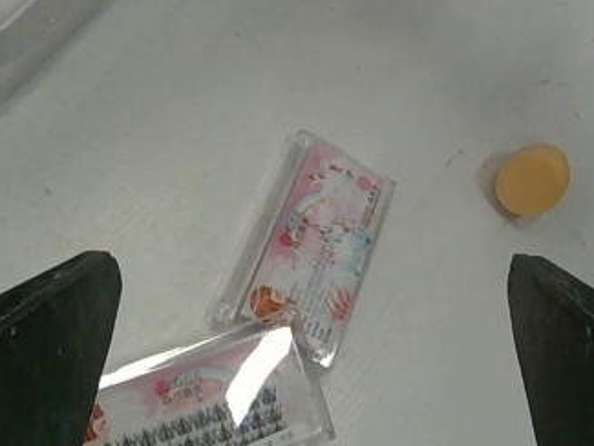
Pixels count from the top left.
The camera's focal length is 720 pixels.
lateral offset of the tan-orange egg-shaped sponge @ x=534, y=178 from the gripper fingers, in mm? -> About 124 millimeters to the right, I think.
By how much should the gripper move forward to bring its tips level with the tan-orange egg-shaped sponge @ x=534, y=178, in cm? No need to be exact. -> The tan-orange egg-shaped sponge @ x=534, y=178: 20 centimeters.
